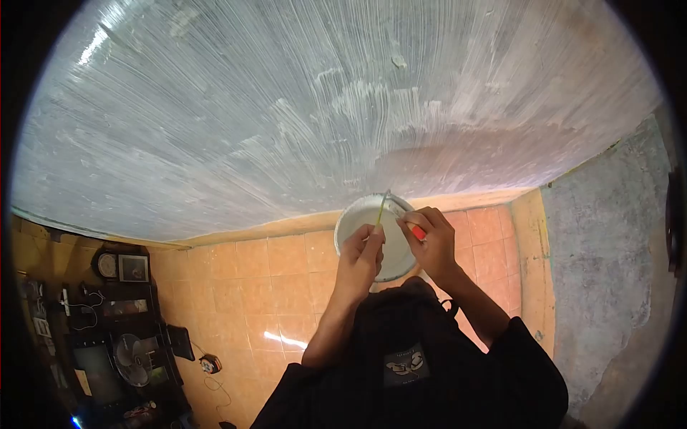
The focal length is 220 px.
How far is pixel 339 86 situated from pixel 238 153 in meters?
0.284

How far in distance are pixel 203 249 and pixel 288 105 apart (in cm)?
176.7

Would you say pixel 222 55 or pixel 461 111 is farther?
pixel 461 111

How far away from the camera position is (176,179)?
473 millimetres

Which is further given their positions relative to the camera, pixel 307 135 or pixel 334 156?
pixel 334 156

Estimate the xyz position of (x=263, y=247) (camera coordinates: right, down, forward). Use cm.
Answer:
(-62.9, 19.3, 155.8)

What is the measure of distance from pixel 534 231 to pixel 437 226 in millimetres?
1484

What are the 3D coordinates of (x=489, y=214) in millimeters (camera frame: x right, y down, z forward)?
(1089, -58, 1444)

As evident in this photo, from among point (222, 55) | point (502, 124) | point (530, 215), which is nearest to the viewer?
point (222, 55)

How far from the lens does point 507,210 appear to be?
1436 mm

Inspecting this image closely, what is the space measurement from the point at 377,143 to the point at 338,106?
0.579ft

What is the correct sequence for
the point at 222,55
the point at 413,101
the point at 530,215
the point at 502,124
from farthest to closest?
1. the point at 530,215
2. the point at 502,124
3. the point at 413,101
4. the point at 222,55

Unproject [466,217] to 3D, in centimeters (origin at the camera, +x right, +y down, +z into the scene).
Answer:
(87.7, -3.2, 145.9)

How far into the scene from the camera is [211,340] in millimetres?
1425

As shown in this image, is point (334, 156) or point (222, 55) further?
point (334, 156)

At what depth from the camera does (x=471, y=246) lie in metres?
1.427

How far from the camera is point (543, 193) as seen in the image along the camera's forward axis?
101.3 cm

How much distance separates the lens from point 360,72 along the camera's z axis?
0.278m

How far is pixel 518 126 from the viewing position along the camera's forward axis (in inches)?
16.41

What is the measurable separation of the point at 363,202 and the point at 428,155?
28.8 cm

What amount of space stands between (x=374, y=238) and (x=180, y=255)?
2.045m

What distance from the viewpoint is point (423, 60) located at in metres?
0.253

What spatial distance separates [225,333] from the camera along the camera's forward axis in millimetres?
1449
